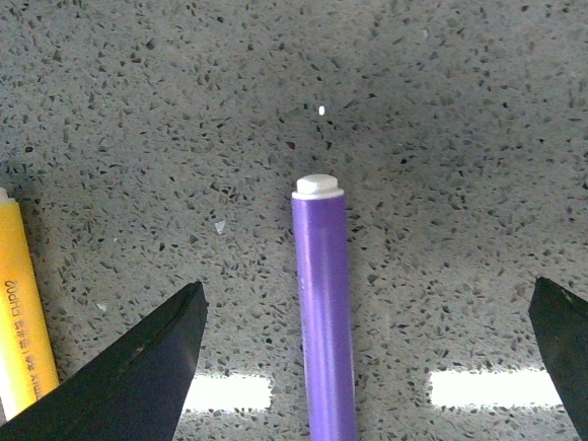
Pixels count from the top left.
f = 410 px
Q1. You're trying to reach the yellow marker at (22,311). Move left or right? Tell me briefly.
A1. Left, as far as I can tell.

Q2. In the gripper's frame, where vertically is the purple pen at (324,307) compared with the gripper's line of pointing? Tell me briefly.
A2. Moving 0.7 inches down aligns it.

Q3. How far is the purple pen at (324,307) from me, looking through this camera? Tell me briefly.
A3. 4.8 inches, roughly.

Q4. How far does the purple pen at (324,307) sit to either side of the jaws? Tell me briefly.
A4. Best guess: 0.3 inches to the left.

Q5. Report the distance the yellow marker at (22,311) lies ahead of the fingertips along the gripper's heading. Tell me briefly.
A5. About 0.8 inches, forward only.

